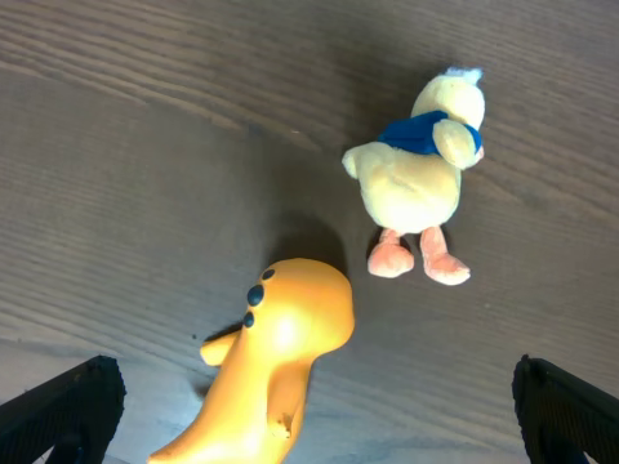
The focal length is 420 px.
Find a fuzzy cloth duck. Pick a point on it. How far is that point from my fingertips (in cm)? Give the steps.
Where the fingertips would meet: pixel (310, 380), depth ≈ 9.5 cm
Fuzzy cloth duck: pixel (406, 166), depth ≈ 25.5 cm
Forward = object depth - fingertip depth = 25.5 - 9.5 = 16.0 cm
Right of the fingertips ≈ 5.7 cm
Down from the fingertips ≈ -7.3 cm
Straight-line distance = sqrt(forward^2 + right^2 + down^2) = sqrt(16.0^2 + 5.7^2 + (-7.3)^2) = 18.5 cm
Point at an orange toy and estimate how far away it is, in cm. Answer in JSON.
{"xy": [298, 322], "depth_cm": 24.0}
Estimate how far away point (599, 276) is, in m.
0.321
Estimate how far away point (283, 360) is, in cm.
23.7
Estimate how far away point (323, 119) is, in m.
0.323
